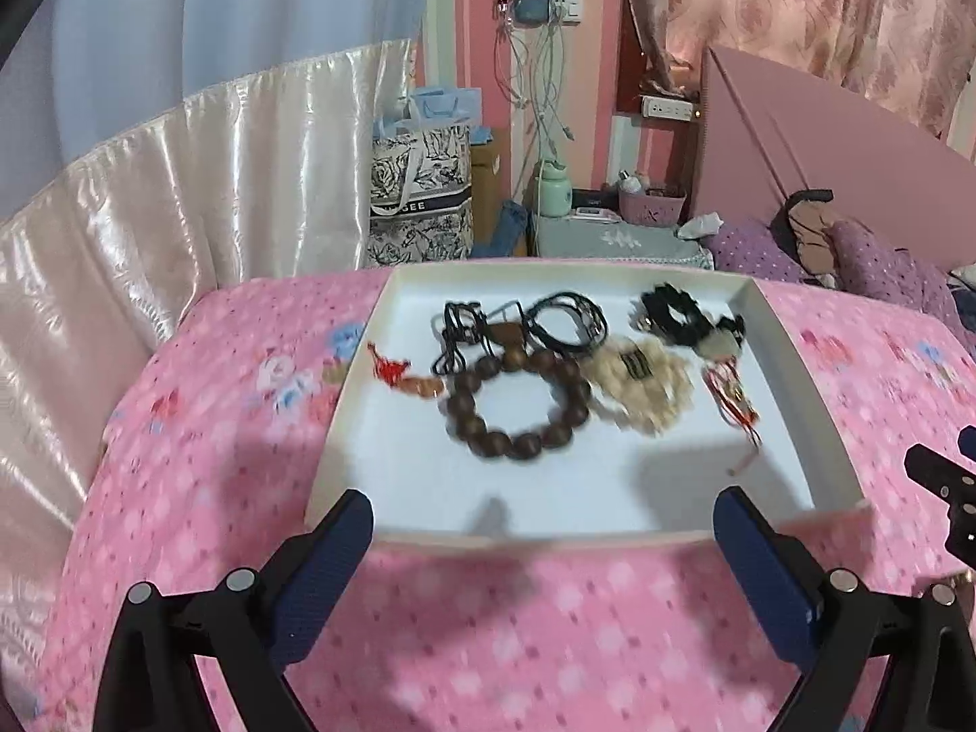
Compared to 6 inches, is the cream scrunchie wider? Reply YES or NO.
NO.
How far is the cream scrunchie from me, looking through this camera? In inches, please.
10.7 inches.
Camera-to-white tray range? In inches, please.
9.8 inches.
